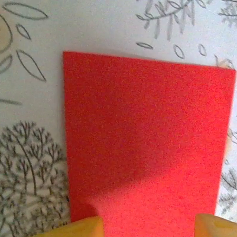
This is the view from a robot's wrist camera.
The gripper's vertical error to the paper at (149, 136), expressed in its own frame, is 30 millimeters up.
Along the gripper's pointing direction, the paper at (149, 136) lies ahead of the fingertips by 22 millimeters.
